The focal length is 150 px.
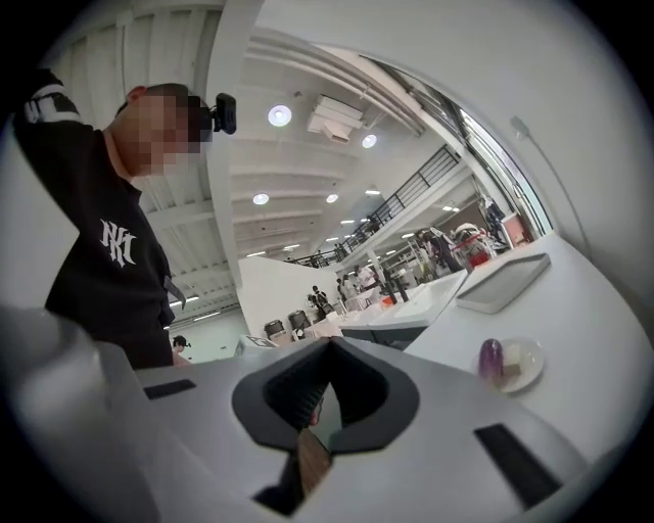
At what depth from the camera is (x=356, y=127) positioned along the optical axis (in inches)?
156.48

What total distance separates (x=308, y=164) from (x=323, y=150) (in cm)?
71.0

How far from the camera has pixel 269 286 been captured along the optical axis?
184.39 inches

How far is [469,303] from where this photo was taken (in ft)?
1.495

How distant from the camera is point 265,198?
4929 mm

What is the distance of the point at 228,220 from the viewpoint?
1754 mm

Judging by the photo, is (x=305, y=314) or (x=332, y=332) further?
(x=305, y=314)

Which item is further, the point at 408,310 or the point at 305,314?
the point at 305,314

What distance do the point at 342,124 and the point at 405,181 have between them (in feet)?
9.640

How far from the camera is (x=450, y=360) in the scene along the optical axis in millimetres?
290

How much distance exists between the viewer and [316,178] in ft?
17.550

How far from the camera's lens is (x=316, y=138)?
13.012ft

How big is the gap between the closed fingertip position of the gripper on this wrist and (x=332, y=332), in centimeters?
247.3

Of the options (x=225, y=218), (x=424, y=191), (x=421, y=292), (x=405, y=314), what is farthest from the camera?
(x=424, y=191)

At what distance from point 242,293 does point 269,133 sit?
14.915 ft

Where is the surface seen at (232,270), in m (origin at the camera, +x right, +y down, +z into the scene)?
(-2.051, 0.153, 2.941)

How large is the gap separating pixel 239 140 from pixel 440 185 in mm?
6050

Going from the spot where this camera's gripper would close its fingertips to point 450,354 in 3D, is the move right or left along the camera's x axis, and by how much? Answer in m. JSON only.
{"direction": "right", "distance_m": 0.326}

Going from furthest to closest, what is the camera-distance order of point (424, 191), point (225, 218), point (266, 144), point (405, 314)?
point (424, 191) → point (266, 144) → point (225, 218) → point (405, 314)

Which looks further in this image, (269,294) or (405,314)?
(269,294)

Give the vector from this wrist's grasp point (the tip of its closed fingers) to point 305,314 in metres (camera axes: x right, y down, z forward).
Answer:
(-0.740, 1.523, 4.456)

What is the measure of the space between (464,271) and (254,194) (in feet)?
18.402

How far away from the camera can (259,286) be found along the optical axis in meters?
4.500

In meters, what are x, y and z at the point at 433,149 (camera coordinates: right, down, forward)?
(3.553, -3.864, 3.919)

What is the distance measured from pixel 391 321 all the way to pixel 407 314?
0.527 ft

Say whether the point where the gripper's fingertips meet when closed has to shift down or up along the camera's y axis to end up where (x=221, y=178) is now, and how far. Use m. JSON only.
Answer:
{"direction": "up", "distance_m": 0.887}

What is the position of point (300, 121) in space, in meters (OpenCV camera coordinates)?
(-0.774, -3.881, 3.274)
